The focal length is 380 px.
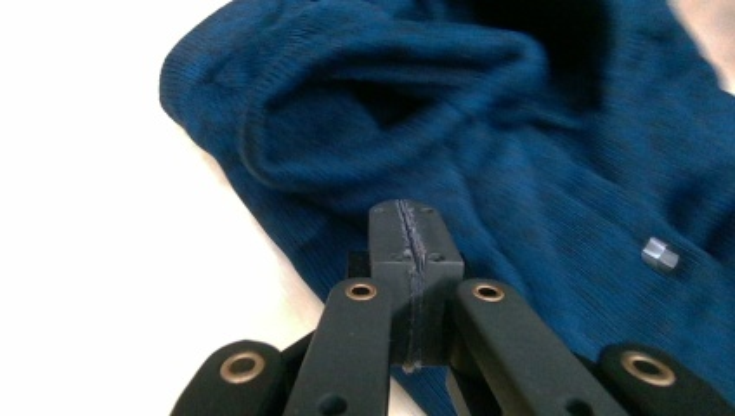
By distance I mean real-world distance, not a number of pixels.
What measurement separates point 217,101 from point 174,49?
2.6 centimetres

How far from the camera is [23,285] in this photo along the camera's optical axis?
0.12m

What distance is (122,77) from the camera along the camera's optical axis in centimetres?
15.3

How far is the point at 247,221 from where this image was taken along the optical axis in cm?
14.0

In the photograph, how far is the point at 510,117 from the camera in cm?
15.3

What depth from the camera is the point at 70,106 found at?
147 mm

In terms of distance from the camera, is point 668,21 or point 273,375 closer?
point 273,375

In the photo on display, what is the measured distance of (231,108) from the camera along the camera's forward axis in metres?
0.11

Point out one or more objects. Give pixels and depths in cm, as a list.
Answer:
- fabric (364, 111): 12.6 cm

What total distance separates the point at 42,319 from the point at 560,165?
0.20 m

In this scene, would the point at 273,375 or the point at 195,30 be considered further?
the point at 195,30

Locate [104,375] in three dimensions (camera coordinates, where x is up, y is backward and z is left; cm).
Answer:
(-5.3, -11.9, 8.4)

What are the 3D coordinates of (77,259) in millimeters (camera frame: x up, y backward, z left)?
(-18, -129, 101)

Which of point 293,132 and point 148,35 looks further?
point 148,35

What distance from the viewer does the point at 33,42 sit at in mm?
154

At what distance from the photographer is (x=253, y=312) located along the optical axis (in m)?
0.13

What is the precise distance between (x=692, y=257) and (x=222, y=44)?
0.621ft

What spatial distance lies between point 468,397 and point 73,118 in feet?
0.55
